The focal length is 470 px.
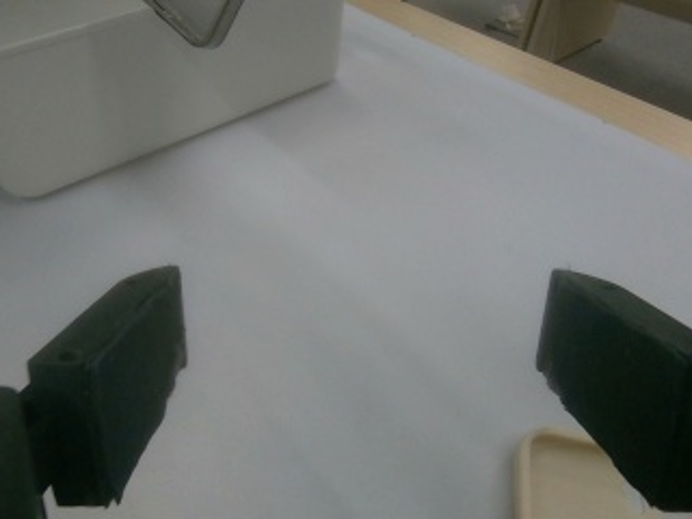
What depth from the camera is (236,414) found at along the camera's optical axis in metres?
0.20

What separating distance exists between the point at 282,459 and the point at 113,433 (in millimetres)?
139

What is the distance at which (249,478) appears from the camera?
186 mm

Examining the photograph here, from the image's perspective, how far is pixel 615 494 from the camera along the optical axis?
187 mm

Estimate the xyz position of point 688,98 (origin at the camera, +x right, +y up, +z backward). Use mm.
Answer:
(1244, 587, -1773)

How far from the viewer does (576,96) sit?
434mm

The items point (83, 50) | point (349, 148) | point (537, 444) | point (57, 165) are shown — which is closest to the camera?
point (537, 444)

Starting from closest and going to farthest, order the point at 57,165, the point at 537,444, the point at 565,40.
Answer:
the point at 537,444 → the point at 57,165 → the point at 565,40

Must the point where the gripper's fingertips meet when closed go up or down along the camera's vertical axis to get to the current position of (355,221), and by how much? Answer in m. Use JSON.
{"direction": "up", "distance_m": 0.029}

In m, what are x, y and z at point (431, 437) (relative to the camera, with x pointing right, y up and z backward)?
(0.036, -0.075, -0.201)

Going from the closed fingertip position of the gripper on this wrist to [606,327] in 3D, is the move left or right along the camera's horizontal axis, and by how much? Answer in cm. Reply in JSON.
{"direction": "right", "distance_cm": 4.1}

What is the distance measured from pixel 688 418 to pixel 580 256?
226mm

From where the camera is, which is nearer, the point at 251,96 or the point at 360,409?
the point at 360,409

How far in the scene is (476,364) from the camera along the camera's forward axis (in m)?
0.23

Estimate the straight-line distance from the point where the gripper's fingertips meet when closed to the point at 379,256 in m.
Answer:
0.16

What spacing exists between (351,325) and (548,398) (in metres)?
0.10

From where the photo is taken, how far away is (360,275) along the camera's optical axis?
25.8 centimetres

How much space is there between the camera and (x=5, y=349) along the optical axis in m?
0.22

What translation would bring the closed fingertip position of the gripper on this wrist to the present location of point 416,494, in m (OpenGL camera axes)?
(0.025, -0.086, -0.073)

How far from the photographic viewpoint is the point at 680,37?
2116 millimetres

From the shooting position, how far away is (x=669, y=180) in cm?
32.4

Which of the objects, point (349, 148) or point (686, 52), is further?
point (686, 52)

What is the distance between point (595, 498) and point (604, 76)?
6.777ft

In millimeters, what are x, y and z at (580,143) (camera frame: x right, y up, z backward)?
(169, 84, -348)

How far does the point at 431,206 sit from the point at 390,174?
3.9cm

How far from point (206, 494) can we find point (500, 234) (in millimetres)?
208

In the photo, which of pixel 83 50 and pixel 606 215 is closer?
pixel 83 50
